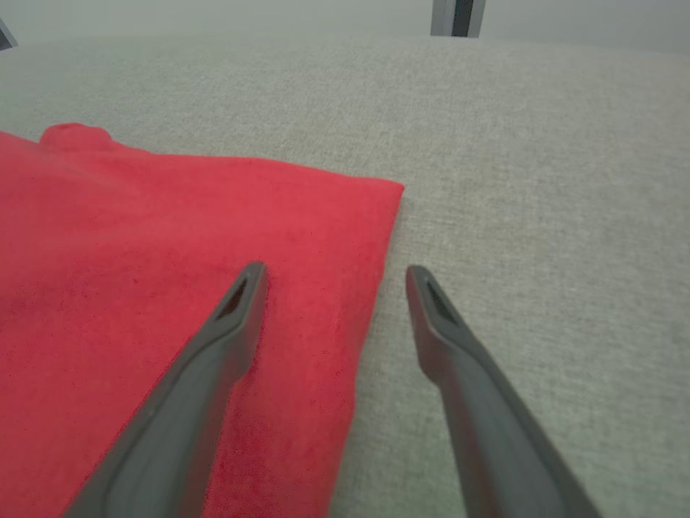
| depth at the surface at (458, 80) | 9.0 in |
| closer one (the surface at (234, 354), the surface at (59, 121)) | the surface at (234, 354) |
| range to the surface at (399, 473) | 3.9 in |
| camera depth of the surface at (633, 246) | 5.4 in |
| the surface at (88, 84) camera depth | 10.6 in |
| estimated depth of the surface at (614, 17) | 18.9 in |
